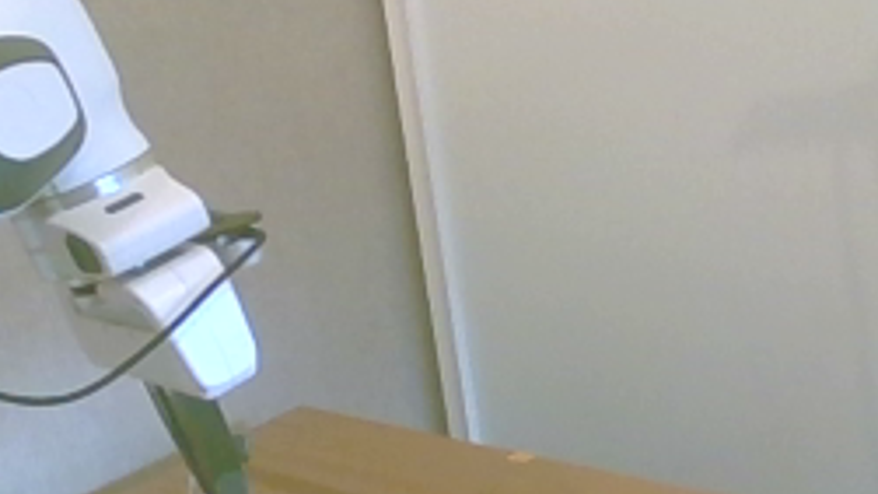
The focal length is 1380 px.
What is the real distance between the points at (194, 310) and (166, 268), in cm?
2.7
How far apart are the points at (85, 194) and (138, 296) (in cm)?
7.1
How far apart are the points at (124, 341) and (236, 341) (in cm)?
10.2
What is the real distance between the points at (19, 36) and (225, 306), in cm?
17.2
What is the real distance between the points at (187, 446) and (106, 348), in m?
0.078
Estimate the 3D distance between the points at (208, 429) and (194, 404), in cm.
1.9
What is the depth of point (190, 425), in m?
0.802
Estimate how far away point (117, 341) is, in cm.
80.8
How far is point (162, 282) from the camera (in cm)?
71.6
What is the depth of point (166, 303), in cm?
71.3
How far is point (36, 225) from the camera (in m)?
0.746
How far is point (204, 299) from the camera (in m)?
0.722
